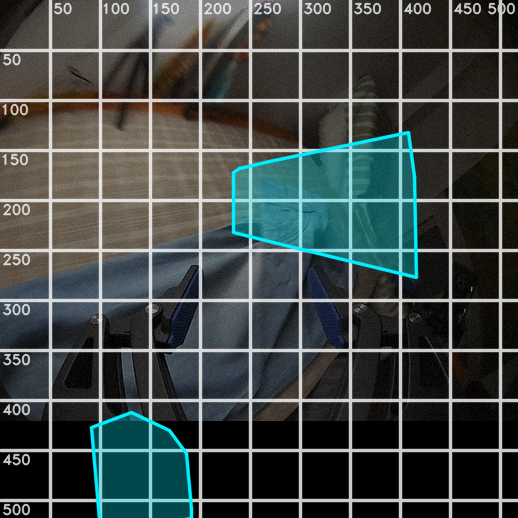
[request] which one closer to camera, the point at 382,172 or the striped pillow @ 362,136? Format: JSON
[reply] {"value": "striped pillow @ 362,136"}
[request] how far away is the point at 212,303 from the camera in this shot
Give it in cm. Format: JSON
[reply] {"value_cm": 22.3}
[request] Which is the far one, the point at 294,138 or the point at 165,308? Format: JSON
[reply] {"value": "point at 294,138"}
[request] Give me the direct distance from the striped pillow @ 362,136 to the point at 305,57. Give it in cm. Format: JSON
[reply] {"value_cm": 35.4}
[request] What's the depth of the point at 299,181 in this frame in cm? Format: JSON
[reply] {"value_cm": 54.6}
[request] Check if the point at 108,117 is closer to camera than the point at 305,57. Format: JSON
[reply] {"value": true}
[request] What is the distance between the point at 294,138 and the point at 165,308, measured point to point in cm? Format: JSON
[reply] {"value_cm": 73.9}
